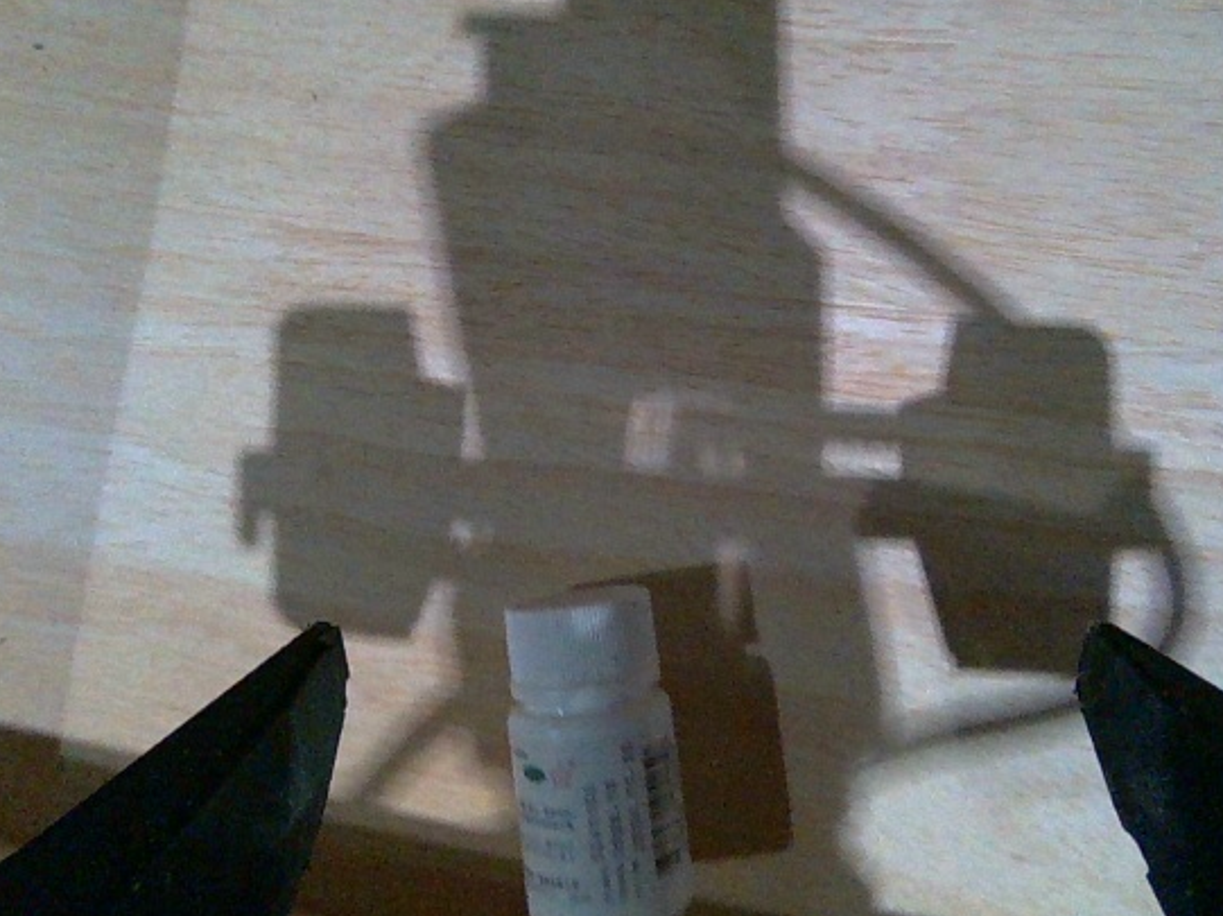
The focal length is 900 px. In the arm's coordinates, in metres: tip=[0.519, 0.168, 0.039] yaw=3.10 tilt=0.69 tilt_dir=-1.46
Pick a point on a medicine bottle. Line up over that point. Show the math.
Medicine bottle: at (591, 772)
Spot straight below the gripper: (720, 633)
Offset right in the picture ≈ -0.021 m
Offset up in the picture ≈ -0.023 m
Picture right, in the arm's axes = (cos(yaw), sin(yaw)) = (cos(3.10), sin(3.10)) = (-0.999, 0.042)
Picture up, in the arm's axes = (-sin(yaw), cos(yaw)) = (-0.042, -0.999)
Move = offset right × picture right + offset up × picture up = -0.021 × (-0.999, 0.042) + (-0.023) × (-0.042, -0.999) = (0.022, 0.022) m
Goal = tip + move = (0.519, 0.168) + (0.022, 0.022) = (0.541, 0.190) m
Distance to move = √(0.022² + 0.022²) = 0.031 m
Already lined up (within 0.02 m)? 0.031 ≥ 0.02, so no
